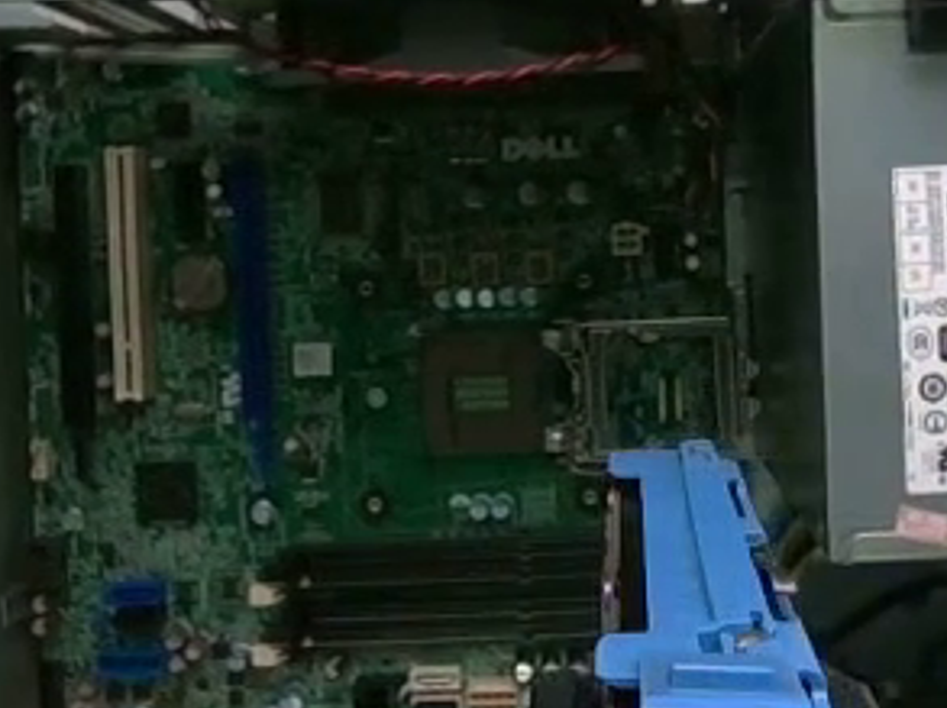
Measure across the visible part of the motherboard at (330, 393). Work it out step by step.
True size ≈ 24.5 cm
Endpoints: (31, 398), (739, 388)
Apparent size = √((739 − 31)² + (398 − 388)²) = 708 px
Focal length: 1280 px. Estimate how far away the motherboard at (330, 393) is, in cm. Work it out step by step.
Depth = focal length × true size / apparent size = 1280 × 24.5 / 708 = 44.3 cm
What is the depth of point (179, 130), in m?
0.440
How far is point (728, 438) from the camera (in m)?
0.422
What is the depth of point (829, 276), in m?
0.303
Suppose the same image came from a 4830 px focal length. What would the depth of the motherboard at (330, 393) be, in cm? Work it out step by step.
Depth = focal length × true size / apparent size = 4830 × 24.5 / 708 = 167.1 cm
